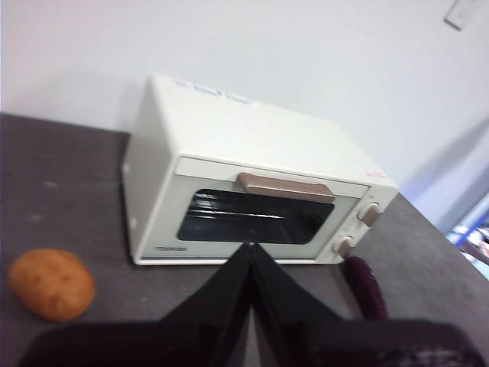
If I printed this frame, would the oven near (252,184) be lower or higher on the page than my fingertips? In the frame, the oven near (252,184) appears higher than the fingertips.
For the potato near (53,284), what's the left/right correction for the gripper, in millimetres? Maybe 200 mm to the left.
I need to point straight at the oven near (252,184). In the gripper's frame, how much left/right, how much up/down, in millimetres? The gripper should go 1 mm to the right and 64 mm down.
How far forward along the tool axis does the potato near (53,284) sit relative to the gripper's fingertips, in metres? Around 0.189 m forward.
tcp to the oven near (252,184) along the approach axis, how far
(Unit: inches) Roughly 10.0 in.
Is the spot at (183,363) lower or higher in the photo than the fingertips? In the photo, the spot at (183,363) appears lower than the fingertips.
